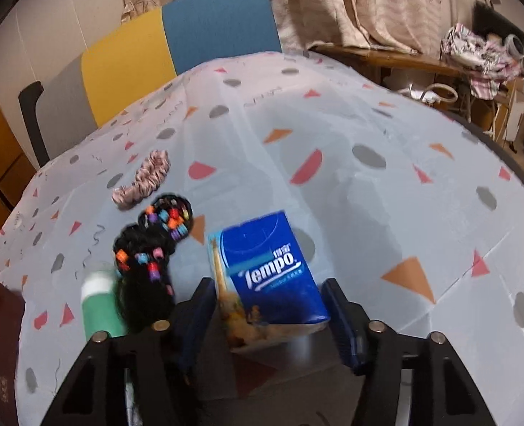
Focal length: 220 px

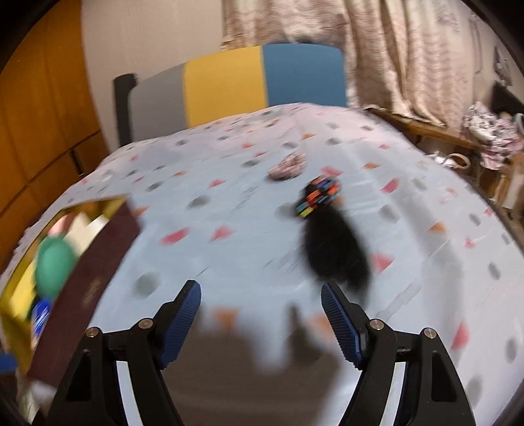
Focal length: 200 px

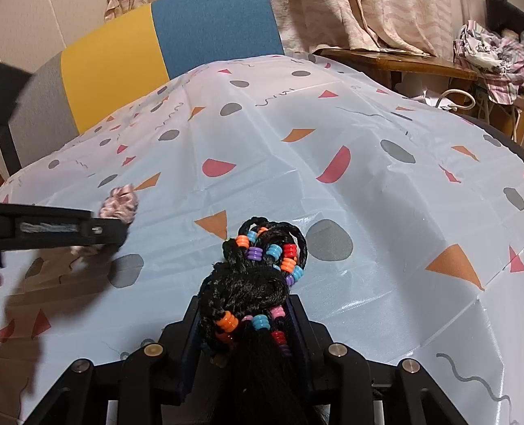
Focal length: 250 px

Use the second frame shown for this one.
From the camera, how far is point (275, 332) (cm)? 14.8
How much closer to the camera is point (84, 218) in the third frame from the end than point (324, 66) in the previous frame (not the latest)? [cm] 43.2
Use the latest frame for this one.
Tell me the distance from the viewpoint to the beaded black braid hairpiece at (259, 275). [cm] 11.0
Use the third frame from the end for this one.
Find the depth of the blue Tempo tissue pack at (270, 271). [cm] 11.0
